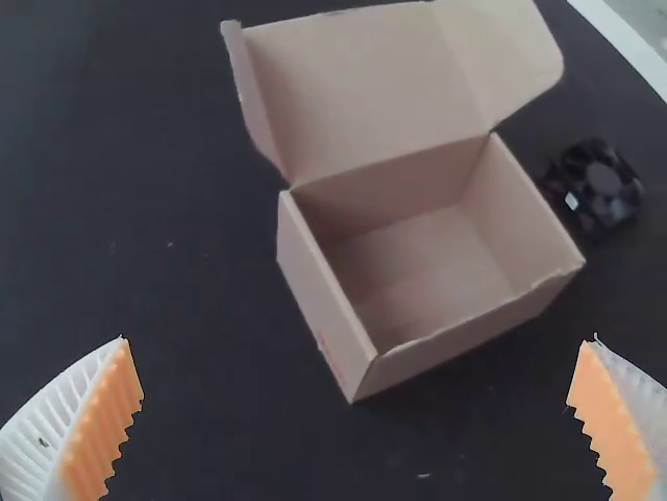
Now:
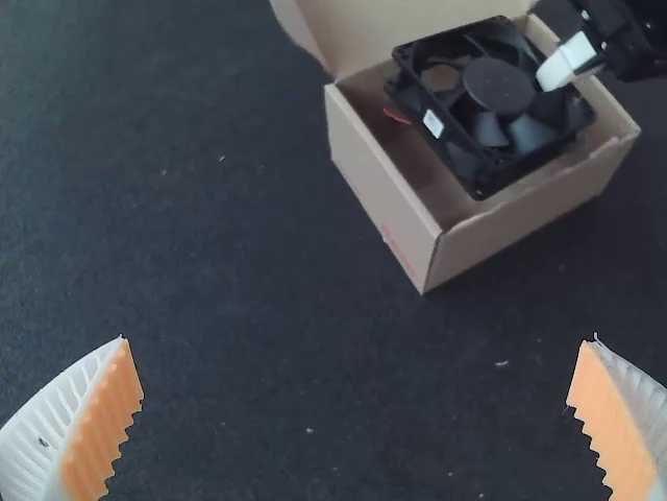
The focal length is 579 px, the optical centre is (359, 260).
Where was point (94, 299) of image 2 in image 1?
[37, 364]
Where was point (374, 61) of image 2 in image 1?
[331, 171]
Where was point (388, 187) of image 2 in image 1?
[329, 302]
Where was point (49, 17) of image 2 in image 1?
[22, 60]
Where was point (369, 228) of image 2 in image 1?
[306, 334]
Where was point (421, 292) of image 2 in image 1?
[350, 402]
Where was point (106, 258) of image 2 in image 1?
[51, 326]
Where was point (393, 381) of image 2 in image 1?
[317, 483]
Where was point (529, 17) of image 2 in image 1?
[491, 136]
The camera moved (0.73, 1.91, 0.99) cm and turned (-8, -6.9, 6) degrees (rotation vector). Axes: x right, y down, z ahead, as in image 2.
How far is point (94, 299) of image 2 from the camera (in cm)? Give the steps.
Match in image 1: (37, 364)
Lens distortion: too large to triangulate
Depth by eye ≈ 38.7 cm
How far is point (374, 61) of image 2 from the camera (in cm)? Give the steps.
Match in image 1: (331, 171)
Lens distortion: too large to triangulate
Depth by eye ≈ 35.5 cm
